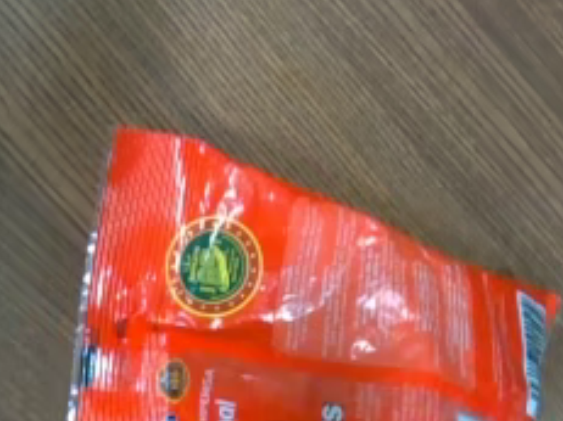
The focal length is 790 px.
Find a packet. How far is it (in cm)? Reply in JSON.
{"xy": [298, 346], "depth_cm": 22.1}
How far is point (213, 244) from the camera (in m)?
0.227
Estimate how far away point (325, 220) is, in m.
0.238
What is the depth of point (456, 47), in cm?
25.8
